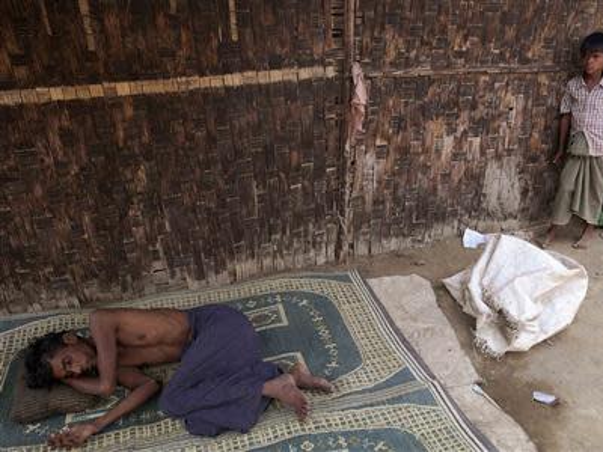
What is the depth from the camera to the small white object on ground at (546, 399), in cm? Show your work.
Edge pixels: (531, 394), (558, 402)
Real span across the view ≈ 15.1 cm
Span in pixels = √((558 - 531)² + (402 - 394)²) = 28 px
Focal length ≈ 500 px
Depth = focal length · real span / span in pixels = 500 · 15.1 / 28 = 269.6 cm
